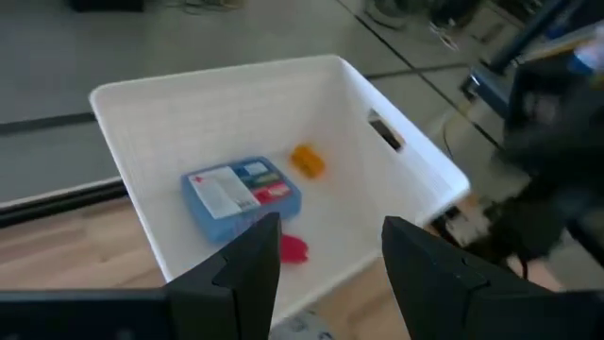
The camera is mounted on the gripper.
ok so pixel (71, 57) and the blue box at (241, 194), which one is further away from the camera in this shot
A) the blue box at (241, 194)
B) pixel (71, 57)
B
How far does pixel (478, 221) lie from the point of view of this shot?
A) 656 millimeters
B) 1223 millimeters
A
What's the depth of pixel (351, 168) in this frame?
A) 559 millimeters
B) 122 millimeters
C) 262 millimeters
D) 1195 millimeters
A
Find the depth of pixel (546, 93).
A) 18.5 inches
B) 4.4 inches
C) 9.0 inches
C
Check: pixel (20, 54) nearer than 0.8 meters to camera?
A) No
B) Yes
A
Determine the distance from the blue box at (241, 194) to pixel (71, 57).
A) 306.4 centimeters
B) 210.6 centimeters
B
